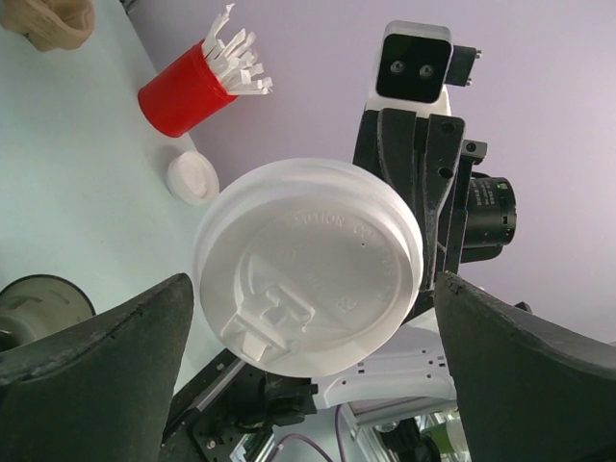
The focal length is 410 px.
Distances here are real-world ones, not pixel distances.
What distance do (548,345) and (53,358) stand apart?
0.310 feet

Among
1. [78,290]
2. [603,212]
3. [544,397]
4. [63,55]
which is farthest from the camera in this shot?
[603,212]

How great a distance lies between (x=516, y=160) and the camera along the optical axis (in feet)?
2.264

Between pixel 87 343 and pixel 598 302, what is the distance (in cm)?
82.8

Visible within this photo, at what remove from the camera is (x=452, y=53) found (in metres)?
0.247

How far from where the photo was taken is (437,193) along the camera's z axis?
211 mm

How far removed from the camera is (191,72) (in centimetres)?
67.9

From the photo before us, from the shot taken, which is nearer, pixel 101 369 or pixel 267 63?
pixel 101 369

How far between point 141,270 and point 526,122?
646 mm

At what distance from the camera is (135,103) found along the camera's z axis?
2.370 ft

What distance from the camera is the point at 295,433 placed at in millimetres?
716

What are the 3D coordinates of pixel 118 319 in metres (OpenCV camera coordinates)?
(-0.046, 0.021, 0.101)

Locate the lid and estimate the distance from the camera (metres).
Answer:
[306,265], 0.146 metres

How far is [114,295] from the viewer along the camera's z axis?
53.3 cm

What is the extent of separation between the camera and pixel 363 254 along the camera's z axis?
142 millimetres

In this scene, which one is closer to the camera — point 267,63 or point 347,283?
point 347,283

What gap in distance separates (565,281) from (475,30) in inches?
17.90

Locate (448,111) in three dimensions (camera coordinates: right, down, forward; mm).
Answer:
(91, -78, 266)
